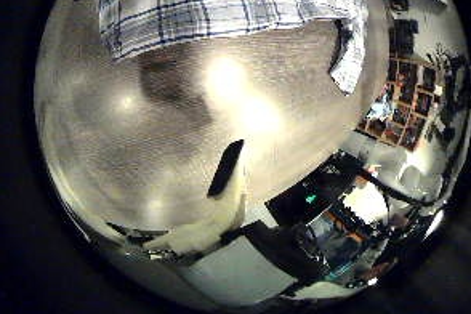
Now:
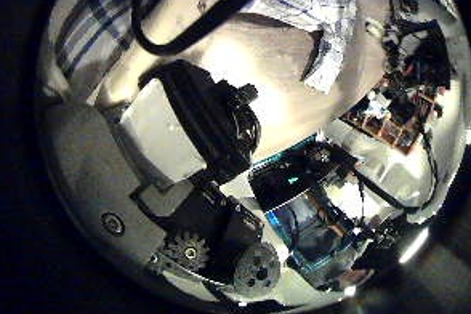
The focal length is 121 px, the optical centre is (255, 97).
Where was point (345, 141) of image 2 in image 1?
[361, 152]
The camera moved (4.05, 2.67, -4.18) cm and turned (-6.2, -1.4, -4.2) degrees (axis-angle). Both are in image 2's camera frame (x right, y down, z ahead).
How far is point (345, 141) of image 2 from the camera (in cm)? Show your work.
In image 1: (361, 152)
Lens distortion: too large to triangulate
Estimated depth ≈ 37.5 cm
